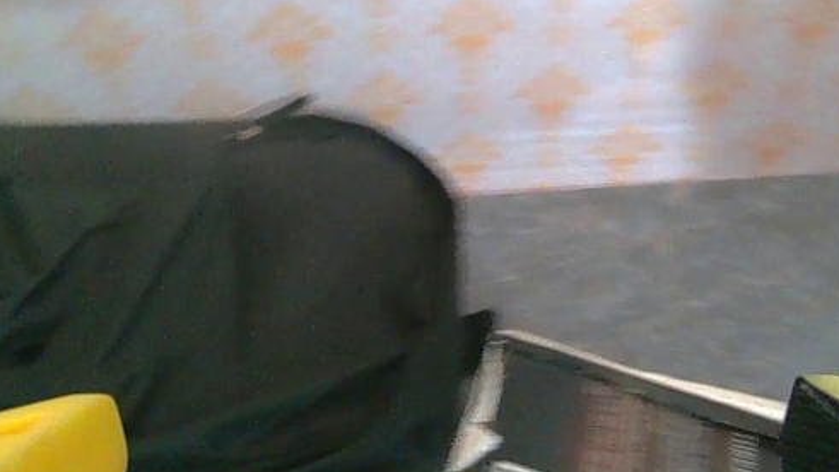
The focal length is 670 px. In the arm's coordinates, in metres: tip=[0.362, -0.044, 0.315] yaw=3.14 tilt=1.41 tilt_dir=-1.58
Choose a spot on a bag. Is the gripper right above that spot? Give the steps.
Bag: pixel (243, 281)
Spot straight below the gripper: below the picture
Offset right in the picture ≈ -0.124 m
Offset up in the picture ≈ 0.244 m
Picture right, in the arm's axes = (cos(yaw), sin(yaw)) = (cos(3.14), sin(3.14)) = (-1.000, 0.002)
Picture up, in the arm's axes = (-sin(yaw), cos(yaw)) = (-0.002, -1.000)
Move = offset right × picture right + offset up × picture up = -0.124 × (-1.000, 0.002) + 0.244 × (-0.002, -1.000) = (0.124, -0.244) m
New position = tip + move = (0.362, -0.044) + (0.124, -0.244) = (0.486, -0.288) m
Distance to move = √(0.124² + (-0.244)²) = 0.274 m
Lined up (within 0.02 m)? 0.274 ≥ 0.02, so no
